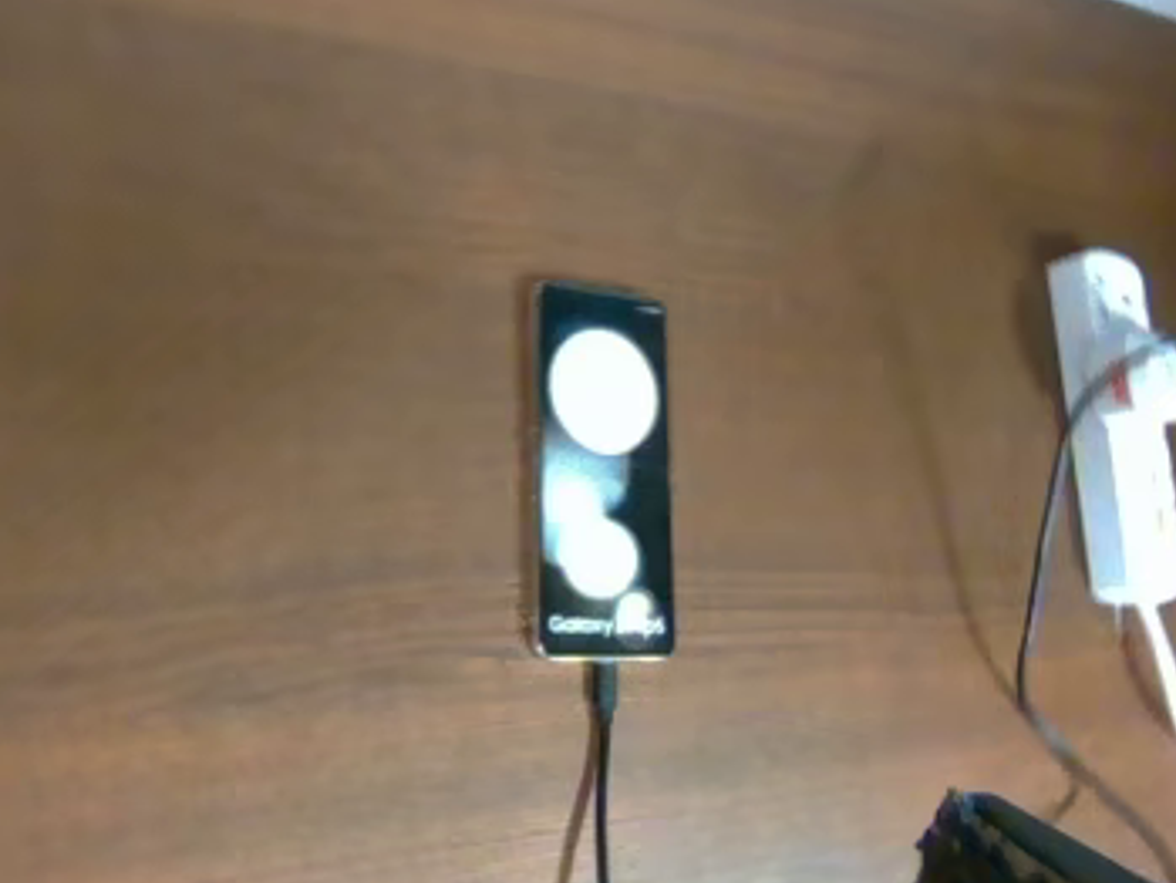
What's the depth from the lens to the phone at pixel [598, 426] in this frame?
48.7 centimetres
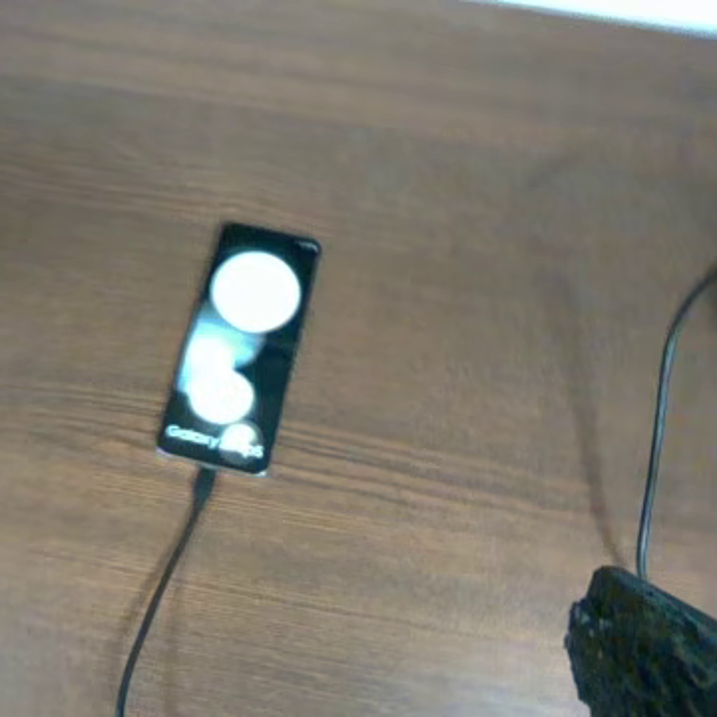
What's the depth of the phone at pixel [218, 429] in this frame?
40.2 centimetres
